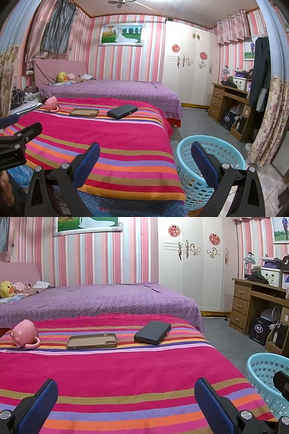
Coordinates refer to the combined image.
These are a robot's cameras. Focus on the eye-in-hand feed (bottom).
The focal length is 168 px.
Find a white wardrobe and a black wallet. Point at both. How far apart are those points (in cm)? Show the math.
White wardrobe: at (193, 251), depth ≈ 230.1 cm
Black wallet: at (152, 333), depth ≈ 50.7 cm
Difference across the image ≈ 166.7 cm
Depth difference = 230.1 − 50.7 = 179.4 cm
Total distance = √(difference across the image² + depth difference²) = √(166.7² + 179.4²) = 244.9 cm
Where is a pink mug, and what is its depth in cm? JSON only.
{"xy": [24, 333], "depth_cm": 42.9}
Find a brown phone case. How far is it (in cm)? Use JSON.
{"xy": [92, 341], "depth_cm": 49.7}
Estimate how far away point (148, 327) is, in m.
0.546
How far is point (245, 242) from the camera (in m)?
2.055
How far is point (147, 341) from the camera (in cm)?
47.3
